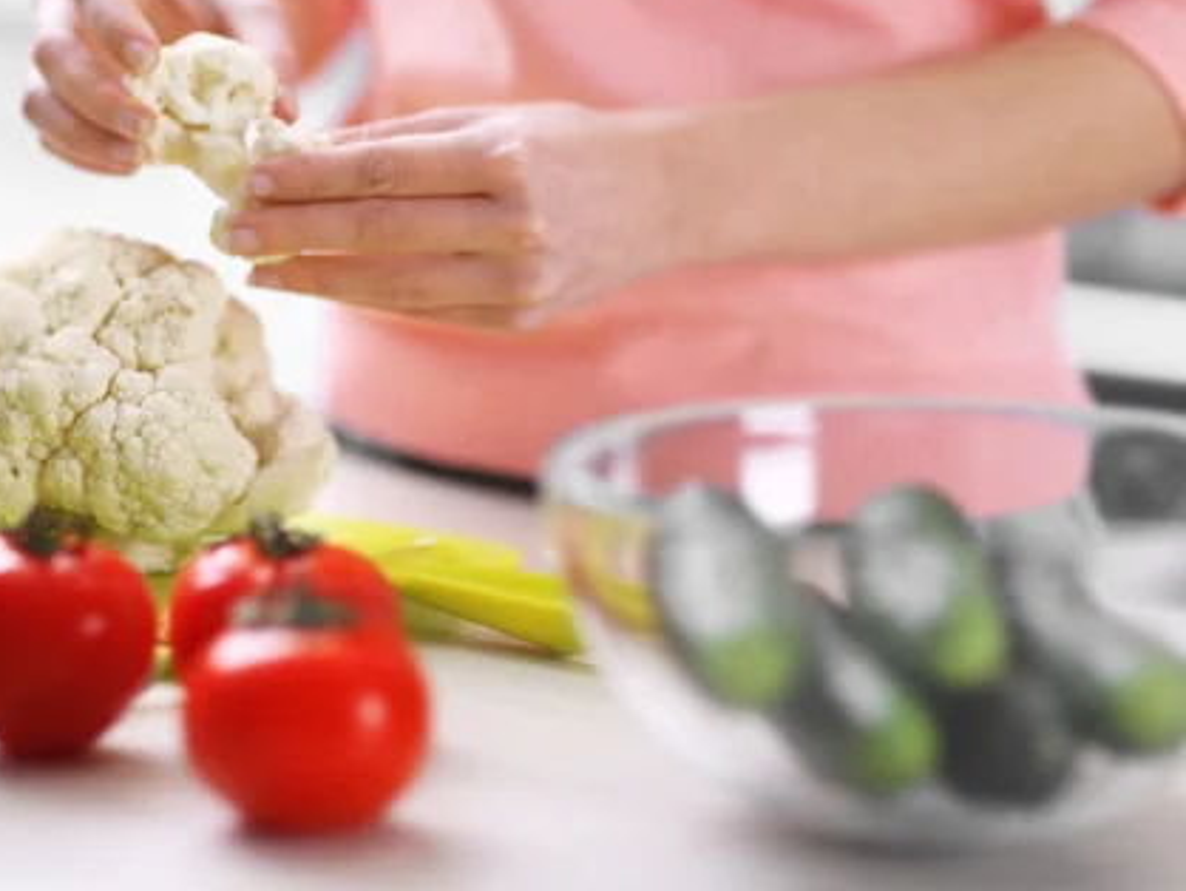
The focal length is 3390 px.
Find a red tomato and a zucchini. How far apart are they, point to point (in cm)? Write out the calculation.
Red tomato: pixel (305, 716), depth ≈ 103.2 cm
Zucchini: pixel (727, 600), depth ≈ 99.7 cm
Gap in the image plane ≈ 13.0 cm
Depth gap = 103.2 - 99.7 = 3.5 cm
Distance = sqrt(gap in the image plane^2 + depth gap^2) = sqrt(13.0^2 + 3.5^2) = 13.5 cm
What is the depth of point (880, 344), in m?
1.48
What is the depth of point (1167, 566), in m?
1.01
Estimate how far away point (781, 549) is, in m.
1.00
